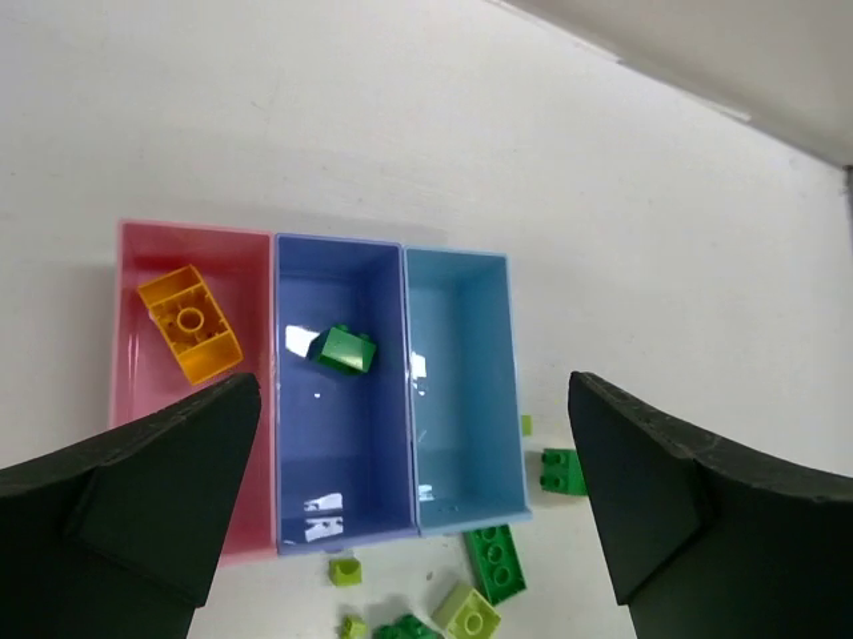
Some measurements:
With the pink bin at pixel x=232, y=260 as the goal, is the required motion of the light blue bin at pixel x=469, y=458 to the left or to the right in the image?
Left
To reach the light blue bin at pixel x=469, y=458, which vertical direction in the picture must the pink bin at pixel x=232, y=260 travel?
Down
